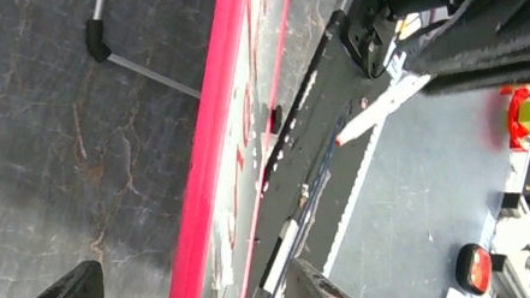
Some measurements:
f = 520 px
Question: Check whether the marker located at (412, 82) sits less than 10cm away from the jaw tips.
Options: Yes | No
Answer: No

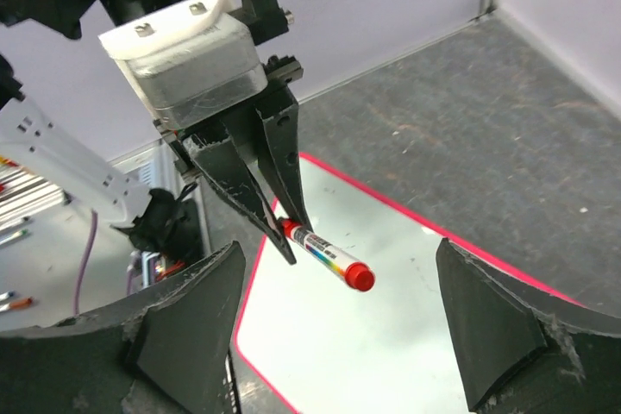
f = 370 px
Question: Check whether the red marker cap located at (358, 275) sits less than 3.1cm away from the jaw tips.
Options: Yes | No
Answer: Yes

